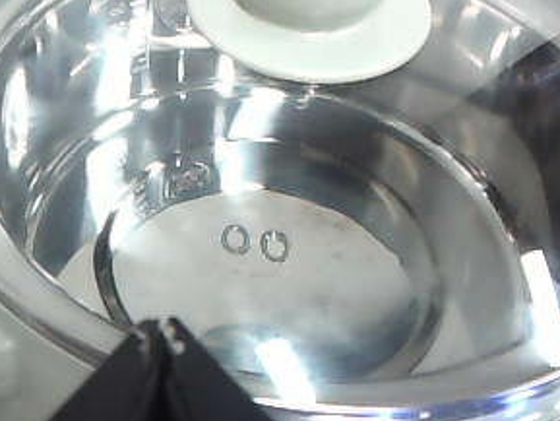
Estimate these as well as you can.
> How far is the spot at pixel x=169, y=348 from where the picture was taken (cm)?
11.8 cm
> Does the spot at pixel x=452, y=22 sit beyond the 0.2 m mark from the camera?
yes
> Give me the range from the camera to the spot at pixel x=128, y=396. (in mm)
103 mm
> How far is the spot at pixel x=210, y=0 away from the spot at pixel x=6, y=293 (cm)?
10.0 cm
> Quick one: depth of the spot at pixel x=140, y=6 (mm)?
335 mm
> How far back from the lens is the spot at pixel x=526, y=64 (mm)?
318 mm
